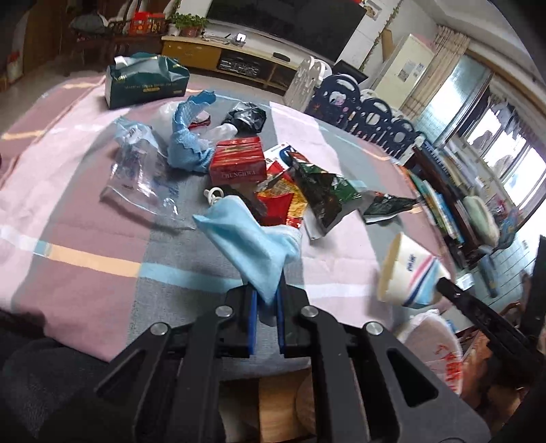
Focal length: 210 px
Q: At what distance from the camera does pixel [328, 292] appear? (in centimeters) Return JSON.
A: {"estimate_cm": 20.6}
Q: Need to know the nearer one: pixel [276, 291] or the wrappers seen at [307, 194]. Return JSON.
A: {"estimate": "pixel [276, 291]"}
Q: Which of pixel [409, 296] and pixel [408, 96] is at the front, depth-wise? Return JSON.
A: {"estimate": "pixel [409, 296]"}
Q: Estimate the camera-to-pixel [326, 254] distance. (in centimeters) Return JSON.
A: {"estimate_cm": 23.7}
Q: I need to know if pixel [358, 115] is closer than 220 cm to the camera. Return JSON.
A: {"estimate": true}
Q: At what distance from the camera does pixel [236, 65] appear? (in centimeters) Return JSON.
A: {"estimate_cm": 175.2}
